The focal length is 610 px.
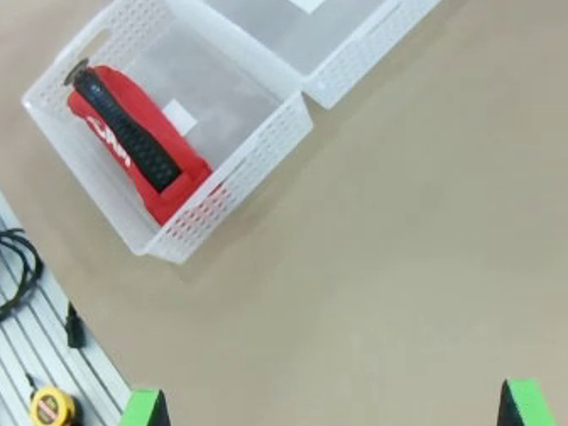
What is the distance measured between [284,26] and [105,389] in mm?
496

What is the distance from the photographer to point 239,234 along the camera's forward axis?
1.947 ft

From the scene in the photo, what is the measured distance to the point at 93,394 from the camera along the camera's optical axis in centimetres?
74.8

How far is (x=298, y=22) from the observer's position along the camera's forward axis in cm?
66.2

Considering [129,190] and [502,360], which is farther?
[129,190]

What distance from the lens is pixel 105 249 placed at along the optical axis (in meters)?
0.644

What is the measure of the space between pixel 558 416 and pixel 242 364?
278 millimetres

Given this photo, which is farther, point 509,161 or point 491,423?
point 509,161

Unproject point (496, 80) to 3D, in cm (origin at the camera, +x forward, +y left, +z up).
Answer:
(55.5, -20.1, 12.8)

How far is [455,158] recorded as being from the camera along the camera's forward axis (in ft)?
1.779

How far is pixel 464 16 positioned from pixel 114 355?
49.7cm

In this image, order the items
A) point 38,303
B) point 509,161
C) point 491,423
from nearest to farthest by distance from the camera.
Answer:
1. point 491,423
2. point 509,161
3. point 38,303

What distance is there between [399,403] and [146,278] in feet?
0.928

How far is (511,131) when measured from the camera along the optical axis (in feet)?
1.744

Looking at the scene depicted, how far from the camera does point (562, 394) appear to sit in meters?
0.438

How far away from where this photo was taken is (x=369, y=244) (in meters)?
0.543

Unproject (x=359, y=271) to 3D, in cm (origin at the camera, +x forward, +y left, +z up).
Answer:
(53.6, -6.6, -5.1)

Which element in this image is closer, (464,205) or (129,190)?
(464,205)

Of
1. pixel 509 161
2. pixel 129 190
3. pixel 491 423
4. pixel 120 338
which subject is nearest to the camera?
pixel 491 423

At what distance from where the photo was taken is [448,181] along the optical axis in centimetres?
53.7

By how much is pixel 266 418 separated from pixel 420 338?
0.151 meters

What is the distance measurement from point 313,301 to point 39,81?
0.413 meters

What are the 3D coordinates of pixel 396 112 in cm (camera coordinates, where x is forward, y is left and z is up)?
(58.1, -10.7, 9.7)
